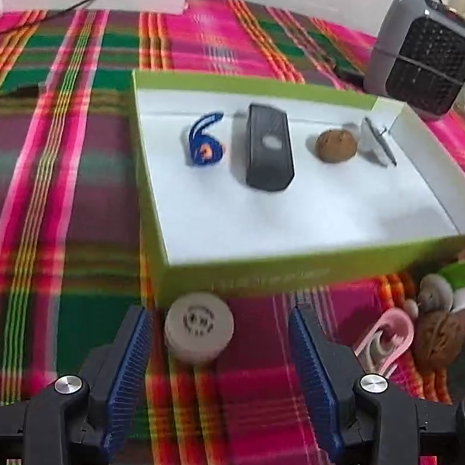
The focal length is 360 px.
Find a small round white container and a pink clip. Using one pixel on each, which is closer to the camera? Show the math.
Small round white container: pixel (199, 329), depth ≈ 13.7 cm
Pink clip: pixel (388, 334), depth ≈ 16.0 cm
Depths: 13.7 < 16.0
Closer to the camera: small round white container
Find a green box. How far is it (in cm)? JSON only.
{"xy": [308, 272], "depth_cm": 16.3}
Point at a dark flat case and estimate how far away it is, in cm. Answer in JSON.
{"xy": [268, 154], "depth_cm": 20.7}
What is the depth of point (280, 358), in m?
0.155
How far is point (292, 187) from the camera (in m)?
0.227
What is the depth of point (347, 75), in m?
0.369
